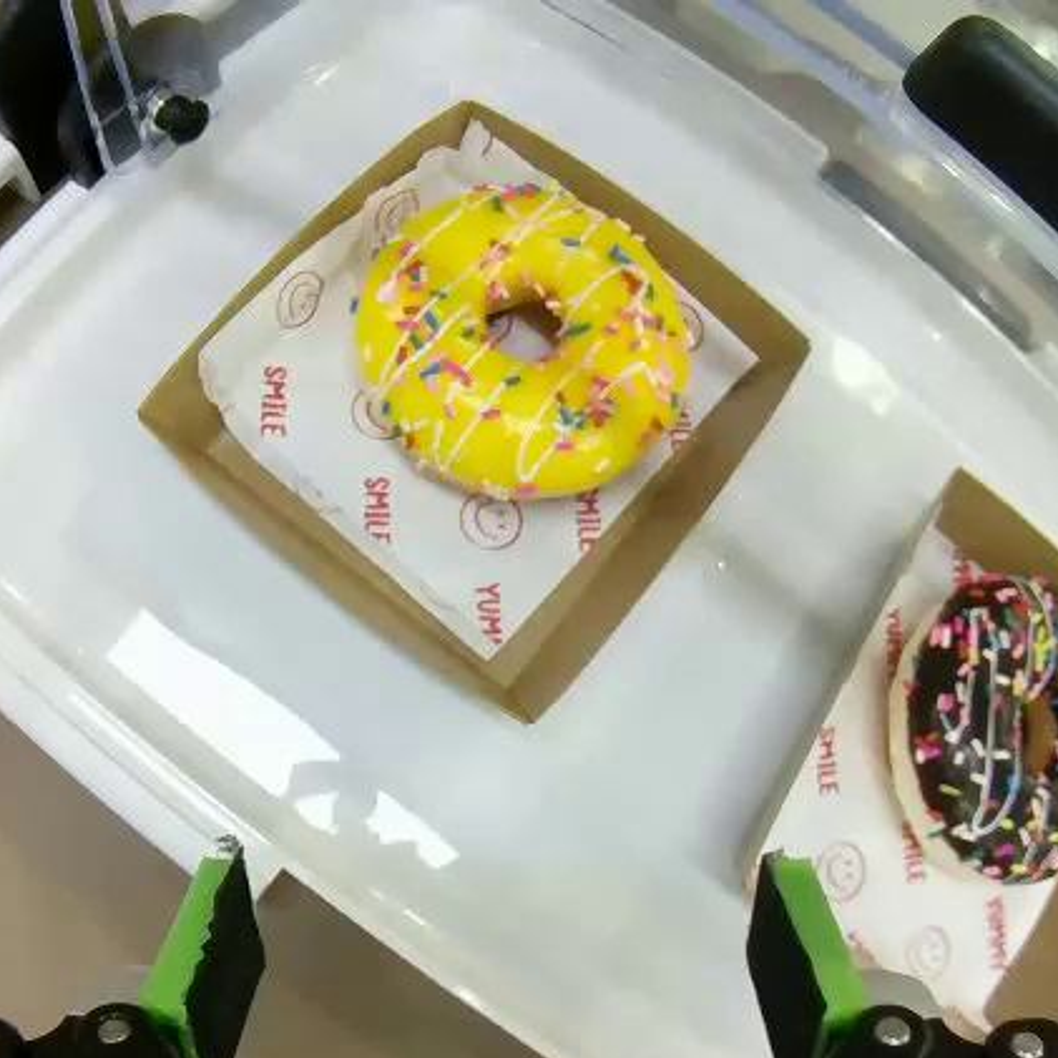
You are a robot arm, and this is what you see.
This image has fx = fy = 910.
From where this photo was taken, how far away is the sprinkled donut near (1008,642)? I'd estimate 22.9 cm.
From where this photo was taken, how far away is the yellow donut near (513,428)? It's about 22.7 cm away.
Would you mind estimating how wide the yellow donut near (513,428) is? It measures about 8.9 cm.
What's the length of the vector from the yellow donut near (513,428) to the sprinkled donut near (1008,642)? That's roughly 15.4 cm.
